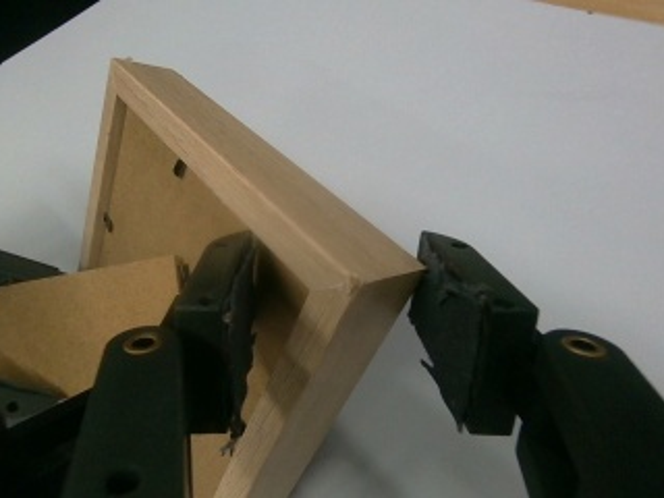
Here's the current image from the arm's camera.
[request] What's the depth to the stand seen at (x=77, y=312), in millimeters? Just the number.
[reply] 130
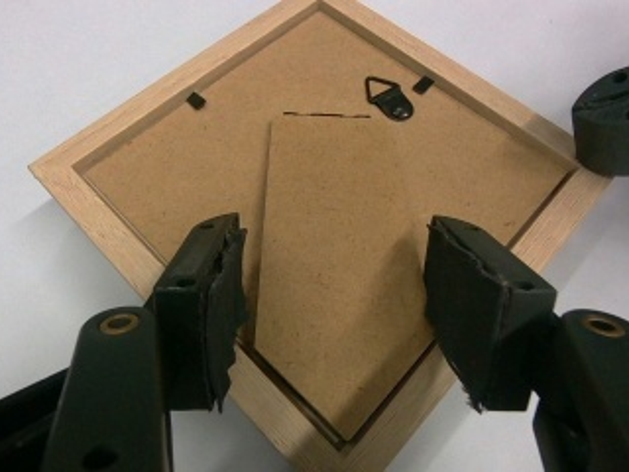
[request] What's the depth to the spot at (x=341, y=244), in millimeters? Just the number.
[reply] 104
